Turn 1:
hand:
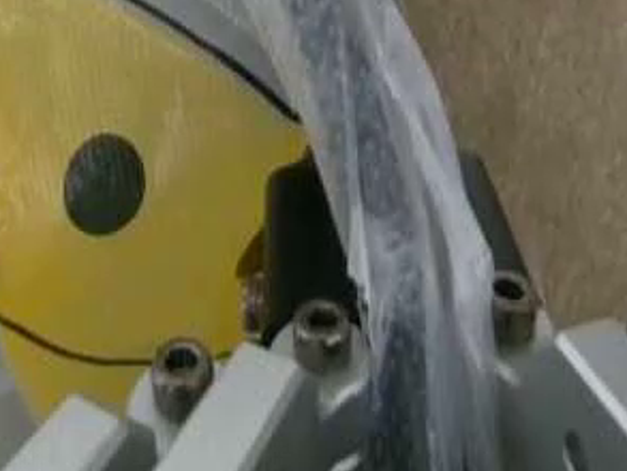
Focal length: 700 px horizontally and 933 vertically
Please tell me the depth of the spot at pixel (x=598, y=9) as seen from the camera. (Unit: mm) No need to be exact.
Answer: 455 millimetres.
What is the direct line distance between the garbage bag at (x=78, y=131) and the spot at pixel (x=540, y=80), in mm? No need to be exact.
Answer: 392 millimetres.
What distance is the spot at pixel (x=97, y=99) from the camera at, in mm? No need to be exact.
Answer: 124 millimetres.
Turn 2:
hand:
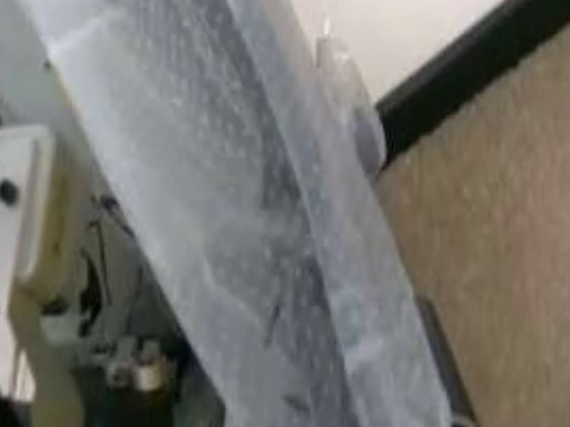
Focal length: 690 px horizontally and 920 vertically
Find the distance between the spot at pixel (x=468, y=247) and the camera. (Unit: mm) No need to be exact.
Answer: 541 millimetres.
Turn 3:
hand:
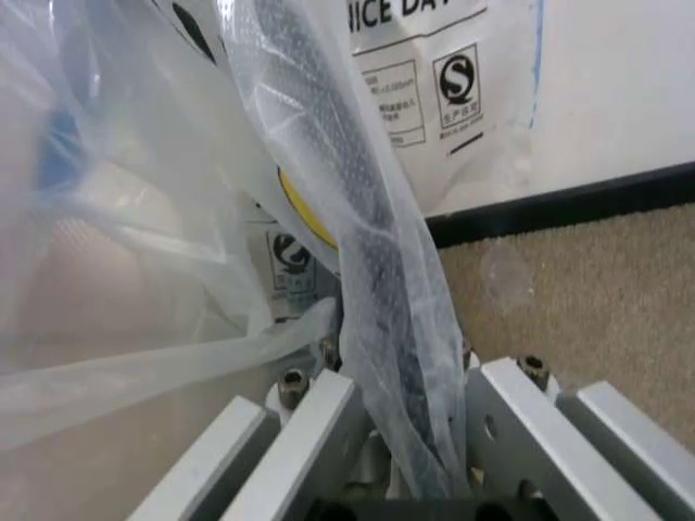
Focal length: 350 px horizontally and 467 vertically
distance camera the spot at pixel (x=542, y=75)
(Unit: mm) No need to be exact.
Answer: 395 millimetres.
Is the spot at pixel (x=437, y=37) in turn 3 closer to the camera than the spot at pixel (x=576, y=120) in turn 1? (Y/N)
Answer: Y.
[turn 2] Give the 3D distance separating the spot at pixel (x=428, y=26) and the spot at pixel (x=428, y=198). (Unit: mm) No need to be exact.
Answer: 102 millimetres.
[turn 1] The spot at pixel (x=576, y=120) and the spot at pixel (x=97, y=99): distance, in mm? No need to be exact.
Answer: 383 millimetres.
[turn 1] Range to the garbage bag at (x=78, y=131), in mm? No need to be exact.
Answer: 125 millimetres.
